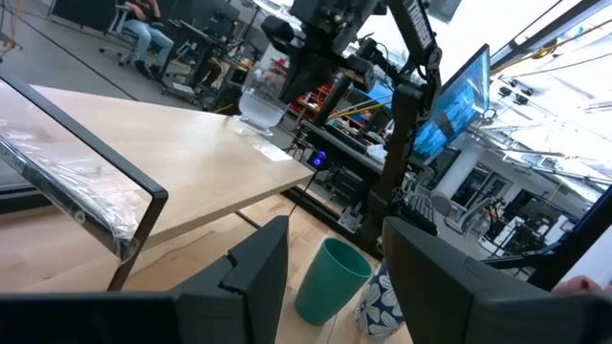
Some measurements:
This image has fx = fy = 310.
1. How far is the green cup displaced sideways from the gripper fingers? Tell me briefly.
Should be 28mm to the right.
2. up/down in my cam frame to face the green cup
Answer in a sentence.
Go down to aim at the green cup.
